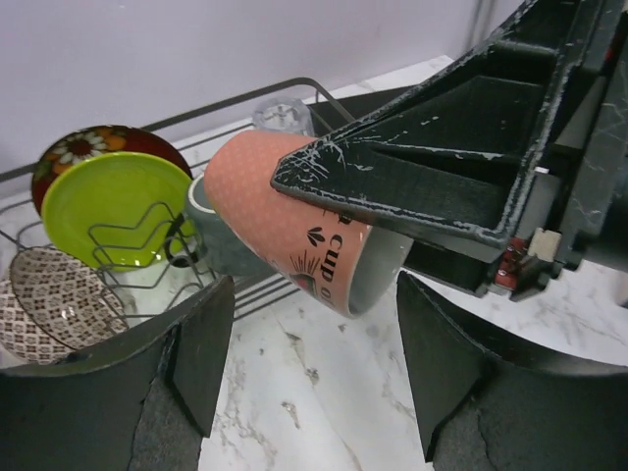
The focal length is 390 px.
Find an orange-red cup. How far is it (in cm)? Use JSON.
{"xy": [345, 260], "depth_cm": 13.1}
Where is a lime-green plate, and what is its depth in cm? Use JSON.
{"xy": [112, 188], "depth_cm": 37.8}
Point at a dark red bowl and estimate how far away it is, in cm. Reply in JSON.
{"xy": [75, 147], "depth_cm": 37.8}
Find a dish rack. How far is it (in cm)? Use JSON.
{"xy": [149, 289], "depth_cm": 43.6}
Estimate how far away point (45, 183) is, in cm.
36.8
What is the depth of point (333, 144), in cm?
13.3
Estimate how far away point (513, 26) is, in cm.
11.3
